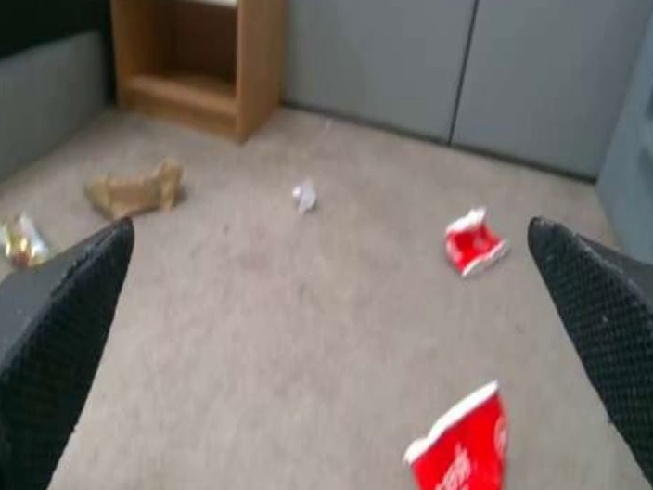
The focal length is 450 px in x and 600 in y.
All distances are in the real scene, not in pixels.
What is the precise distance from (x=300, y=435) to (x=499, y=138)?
0.961 meters

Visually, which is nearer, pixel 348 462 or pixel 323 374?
pixel 348 462

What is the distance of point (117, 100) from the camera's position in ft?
3.889

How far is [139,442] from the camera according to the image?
51.4 cm

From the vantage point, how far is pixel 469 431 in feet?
1.709

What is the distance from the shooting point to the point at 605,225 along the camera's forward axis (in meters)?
1.085

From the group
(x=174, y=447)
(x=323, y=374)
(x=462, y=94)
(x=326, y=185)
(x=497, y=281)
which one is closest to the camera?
(x=174, y=447)

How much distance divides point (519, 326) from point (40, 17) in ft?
3.402

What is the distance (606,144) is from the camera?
3.939 ft

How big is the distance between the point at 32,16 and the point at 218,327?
0.660 m

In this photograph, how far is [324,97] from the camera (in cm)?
133.3

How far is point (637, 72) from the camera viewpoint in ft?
3.565

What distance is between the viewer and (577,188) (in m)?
1.212

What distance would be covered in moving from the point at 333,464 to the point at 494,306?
402 mm

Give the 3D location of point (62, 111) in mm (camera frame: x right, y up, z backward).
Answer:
(-611, 230, -981)

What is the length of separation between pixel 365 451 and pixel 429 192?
632mm

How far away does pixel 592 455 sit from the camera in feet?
1.937

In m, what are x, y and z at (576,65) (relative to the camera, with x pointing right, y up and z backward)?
(0.626, 0.339, -1.155)

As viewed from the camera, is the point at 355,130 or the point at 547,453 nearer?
the point at 547,453

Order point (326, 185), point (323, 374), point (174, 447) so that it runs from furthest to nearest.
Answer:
point (326, 185) > point (323, 374) > point (174, 447)

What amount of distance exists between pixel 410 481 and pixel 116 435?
1.129ft

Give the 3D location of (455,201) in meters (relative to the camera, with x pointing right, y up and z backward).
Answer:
(0.298, 0.076, -1.064)

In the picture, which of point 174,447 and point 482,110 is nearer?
point 174,447
